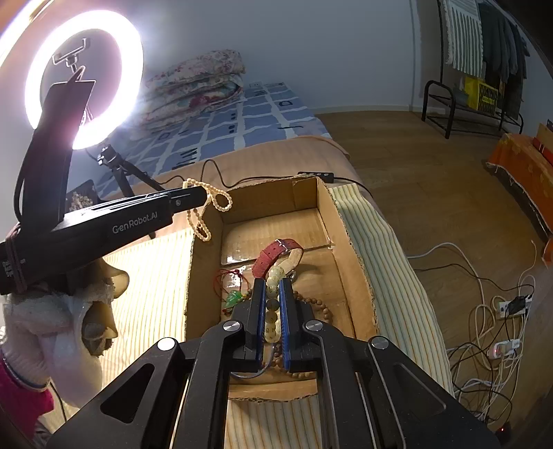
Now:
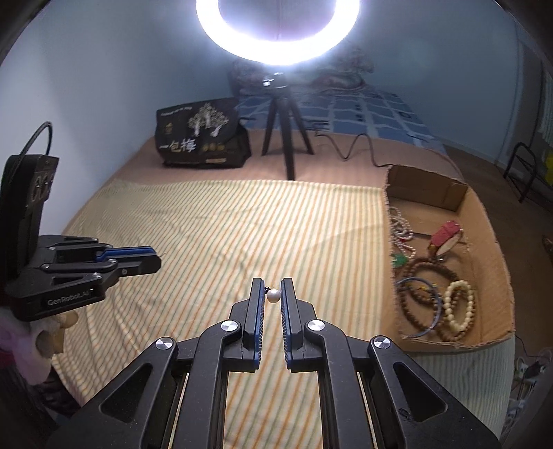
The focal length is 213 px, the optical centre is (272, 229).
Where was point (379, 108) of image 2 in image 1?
[257, 108]
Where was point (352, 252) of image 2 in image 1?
hidden
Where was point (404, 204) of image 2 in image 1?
[247, 227]
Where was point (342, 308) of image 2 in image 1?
hidden
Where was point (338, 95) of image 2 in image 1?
[218, 109]
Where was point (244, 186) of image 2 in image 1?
[117, 258]
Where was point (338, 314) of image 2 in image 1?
hidden
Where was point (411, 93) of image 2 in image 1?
[299, 75]
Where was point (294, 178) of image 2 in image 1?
[153, 234]
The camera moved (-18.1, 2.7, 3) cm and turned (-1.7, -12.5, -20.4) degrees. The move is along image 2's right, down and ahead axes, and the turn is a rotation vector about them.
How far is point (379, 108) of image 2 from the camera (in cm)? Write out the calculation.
Same point in image 1: (257, 108)
Lens distortion: too large to triangulate
Depth by eye ≈ 75.7 cm
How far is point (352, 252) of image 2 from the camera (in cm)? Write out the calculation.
Same point in image 1: hidden, so can't triangulate
Depth by eye ≈ 26.0 cm
